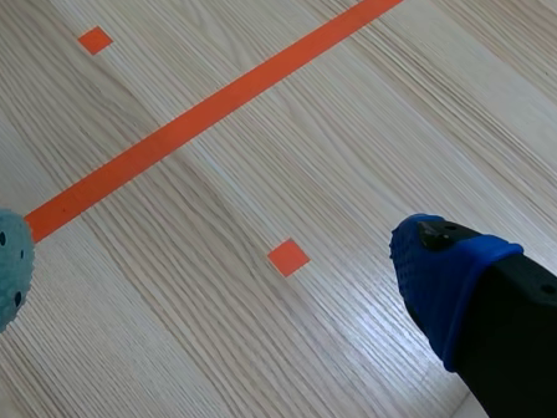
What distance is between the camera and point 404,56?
15.15 inches

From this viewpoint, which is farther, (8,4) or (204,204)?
(8,4)

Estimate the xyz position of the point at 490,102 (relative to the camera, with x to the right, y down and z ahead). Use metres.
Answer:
(0.161, -0.081, 0.376)

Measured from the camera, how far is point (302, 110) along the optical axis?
0.35 meters

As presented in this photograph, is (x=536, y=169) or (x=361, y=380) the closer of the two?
(x=361, y=380)

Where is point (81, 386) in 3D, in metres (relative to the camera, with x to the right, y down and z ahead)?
(-0.111, 0.100, 0.265)

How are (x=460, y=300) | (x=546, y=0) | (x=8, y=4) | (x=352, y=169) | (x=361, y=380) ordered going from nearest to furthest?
(x=460, y=300), (x=361, y=380), (x=352, y=169), (x=8, y=4), (x=546, y=0)

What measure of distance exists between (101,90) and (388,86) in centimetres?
21.1

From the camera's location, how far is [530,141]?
1.203 ft

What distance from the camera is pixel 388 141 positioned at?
0.35m

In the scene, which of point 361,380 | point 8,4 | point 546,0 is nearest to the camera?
point 361,380

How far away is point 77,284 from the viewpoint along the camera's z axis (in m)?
0.29

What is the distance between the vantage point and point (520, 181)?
35.2cm

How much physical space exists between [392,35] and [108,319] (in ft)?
0.98

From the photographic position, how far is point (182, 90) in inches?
13.75

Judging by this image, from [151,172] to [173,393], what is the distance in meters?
0.14

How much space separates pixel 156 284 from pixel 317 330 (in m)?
0.10

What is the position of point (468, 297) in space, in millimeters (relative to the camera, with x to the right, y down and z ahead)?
(35, 17, 92)

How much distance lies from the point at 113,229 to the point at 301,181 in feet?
0.42

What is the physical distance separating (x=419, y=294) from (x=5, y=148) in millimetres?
305

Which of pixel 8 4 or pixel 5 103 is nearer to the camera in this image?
pixel 5 103

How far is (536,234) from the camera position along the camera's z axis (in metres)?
0.34

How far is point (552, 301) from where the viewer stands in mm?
76
